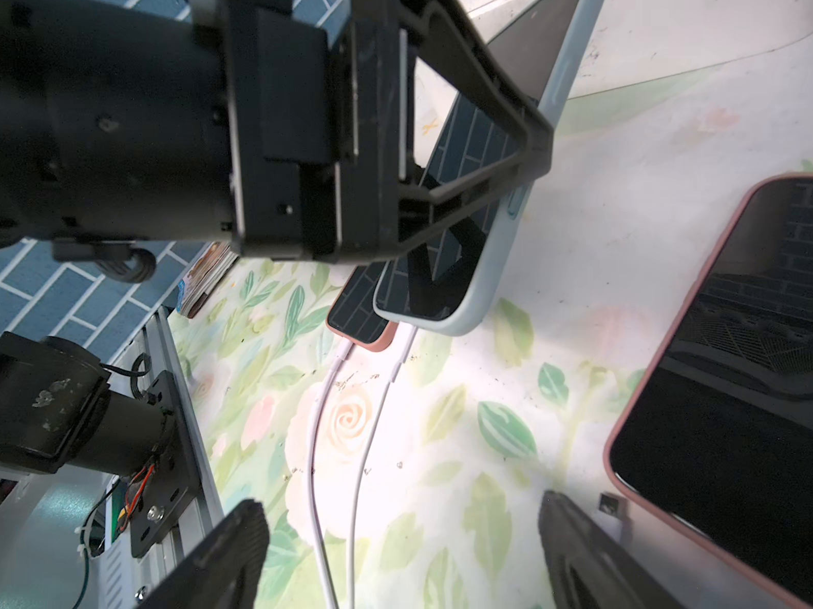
* **the pink-cased phone at <756, 577> horizontal side vs hand:** right
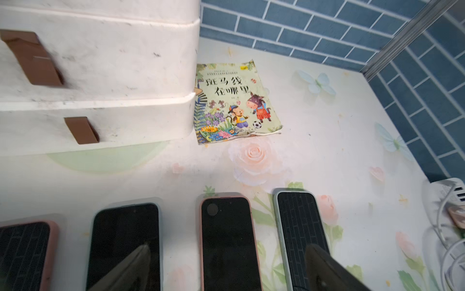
* **the pink-cased phone at <236, 196> horizontal side vs hand:** right
